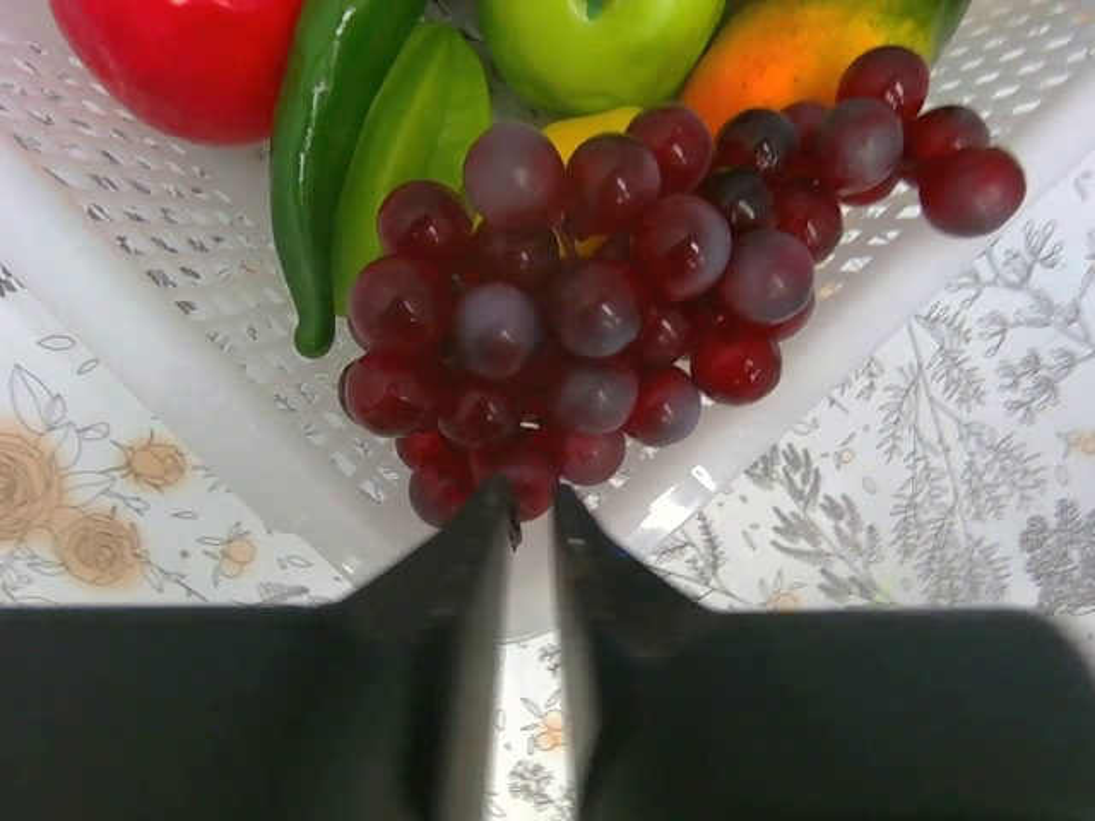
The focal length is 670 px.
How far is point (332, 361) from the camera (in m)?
0.198
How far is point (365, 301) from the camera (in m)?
0.133
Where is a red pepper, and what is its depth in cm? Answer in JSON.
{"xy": [195, 67], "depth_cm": 17.7}
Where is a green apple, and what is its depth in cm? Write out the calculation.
Position in the image: (572, 55)
Edge pixels: (493, 58), (698, 58)
Size in the image = 698 - 493 = 205 px
Actual size: about 6.0 cm
Distance = focal length * actual size / size in the image = 670 * 6.0 / 205 = 19.6 cm
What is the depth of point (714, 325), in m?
0.147
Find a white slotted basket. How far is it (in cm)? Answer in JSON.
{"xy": [134, 231], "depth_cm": 16.4}
